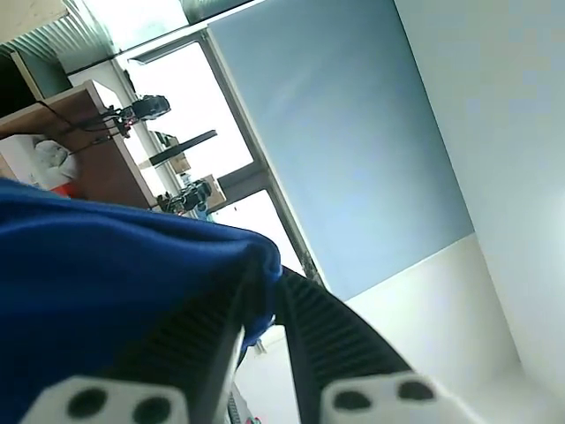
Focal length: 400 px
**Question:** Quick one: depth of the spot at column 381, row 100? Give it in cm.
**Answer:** 246.5 centimeters

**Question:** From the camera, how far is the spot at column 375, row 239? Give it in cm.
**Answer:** 259.9 centimeters

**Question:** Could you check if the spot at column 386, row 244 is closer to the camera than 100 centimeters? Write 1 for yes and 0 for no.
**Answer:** 0

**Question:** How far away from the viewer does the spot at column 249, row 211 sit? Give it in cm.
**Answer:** 269.2 centimeters

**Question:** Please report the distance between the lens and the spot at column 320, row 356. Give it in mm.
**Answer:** 91 millimeters

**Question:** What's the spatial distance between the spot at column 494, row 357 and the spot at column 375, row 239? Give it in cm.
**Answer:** 120.6 centimeters

